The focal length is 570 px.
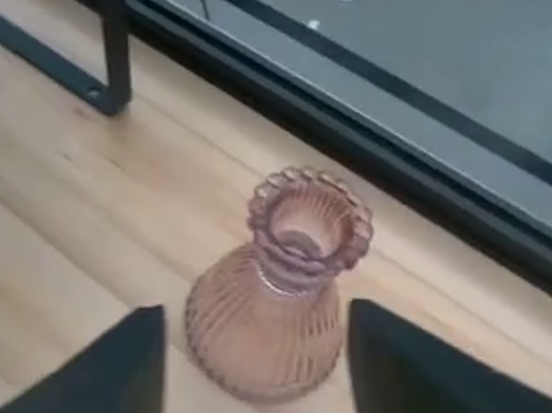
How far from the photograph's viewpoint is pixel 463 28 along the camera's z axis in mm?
1808

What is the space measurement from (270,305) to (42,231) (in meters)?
0.114

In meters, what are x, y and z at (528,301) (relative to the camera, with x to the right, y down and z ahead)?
(0.120, 0.046, 0.287)

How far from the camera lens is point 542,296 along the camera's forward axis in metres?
0.290

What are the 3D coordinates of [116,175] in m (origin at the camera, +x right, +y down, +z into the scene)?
(-0.080, -0.015, 0.277)

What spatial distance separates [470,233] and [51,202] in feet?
0.684

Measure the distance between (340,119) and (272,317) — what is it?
13.3 cm

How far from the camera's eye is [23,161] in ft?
0.886

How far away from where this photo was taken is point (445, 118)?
1.590 meters

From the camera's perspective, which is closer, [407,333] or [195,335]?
[407,333]

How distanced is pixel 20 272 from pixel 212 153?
11.3 cm

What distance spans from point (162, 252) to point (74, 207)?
1.89 inches

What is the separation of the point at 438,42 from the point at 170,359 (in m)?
1.693

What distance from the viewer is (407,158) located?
1.009 feet

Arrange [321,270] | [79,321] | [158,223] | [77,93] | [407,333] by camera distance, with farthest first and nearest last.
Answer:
1. [77,93]
2. [158,223]
3. [79,321]
4. [321,270]
5. [407,333]

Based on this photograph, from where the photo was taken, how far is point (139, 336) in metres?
0.083

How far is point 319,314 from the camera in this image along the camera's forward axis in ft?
0.719

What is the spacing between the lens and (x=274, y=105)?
1.036 ft

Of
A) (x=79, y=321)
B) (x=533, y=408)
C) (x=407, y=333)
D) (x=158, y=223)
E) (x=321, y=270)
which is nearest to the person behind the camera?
(x=533, y=408)

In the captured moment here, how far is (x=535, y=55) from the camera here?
1.801m

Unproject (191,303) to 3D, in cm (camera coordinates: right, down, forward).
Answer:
(-3.7, 4.3, 24.6)

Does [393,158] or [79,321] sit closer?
[79,321]

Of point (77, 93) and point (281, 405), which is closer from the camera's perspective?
point (281, 405)
